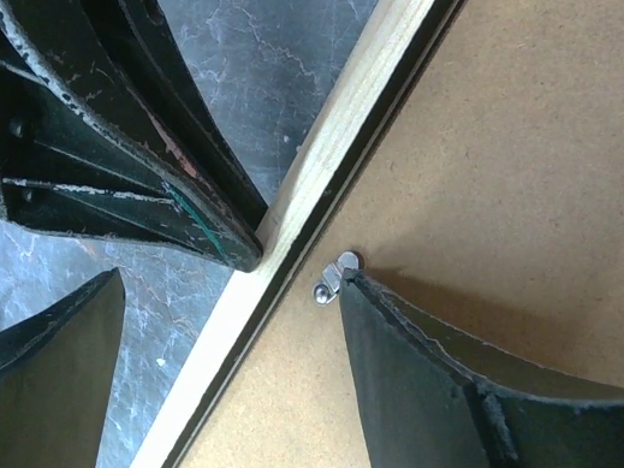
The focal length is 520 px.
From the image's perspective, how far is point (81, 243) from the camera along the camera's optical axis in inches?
11.62

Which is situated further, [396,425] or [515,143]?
[515,143]

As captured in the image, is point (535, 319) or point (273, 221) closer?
point (535, 319)

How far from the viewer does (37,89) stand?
12.2 cm

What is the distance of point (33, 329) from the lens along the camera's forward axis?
0.092 m

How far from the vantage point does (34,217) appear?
148 millimetres

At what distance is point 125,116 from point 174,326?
0.139 meters

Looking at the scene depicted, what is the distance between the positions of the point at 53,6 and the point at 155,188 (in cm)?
5.8

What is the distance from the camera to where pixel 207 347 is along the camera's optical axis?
19.2 cm

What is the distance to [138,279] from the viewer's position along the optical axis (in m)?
0.255

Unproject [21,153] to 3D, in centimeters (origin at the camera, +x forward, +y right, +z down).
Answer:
(13.3, -8.0, -2.2)

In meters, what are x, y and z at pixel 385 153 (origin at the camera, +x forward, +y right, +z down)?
(0.148, 0.020, -0.022)

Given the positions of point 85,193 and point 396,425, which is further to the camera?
point 85,193

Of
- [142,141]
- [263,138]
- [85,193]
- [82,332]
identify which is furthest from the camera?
[263,138]

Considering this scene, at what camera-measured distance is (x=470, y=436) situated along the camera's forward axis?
0.072m

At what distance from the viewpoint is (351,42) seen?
0.165 meters

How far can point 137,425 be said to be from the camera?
26.4 cm

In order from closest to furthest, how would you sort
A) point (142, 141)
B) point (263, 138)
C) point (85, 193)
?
1. point (142, 141)
2. point (85, 193)
3. point (263, 138)

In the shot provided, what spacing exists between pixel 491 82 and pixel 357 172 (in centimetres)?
4.2

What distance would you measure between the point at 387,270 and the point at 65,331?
89mm

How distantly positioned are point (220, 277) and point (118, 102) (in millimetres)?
108

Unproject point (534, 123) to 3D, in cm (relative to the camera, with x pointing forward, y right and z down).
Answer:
(12.6, 5.0, -2.5)

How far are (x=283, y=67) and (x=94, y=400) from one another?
12.6cm
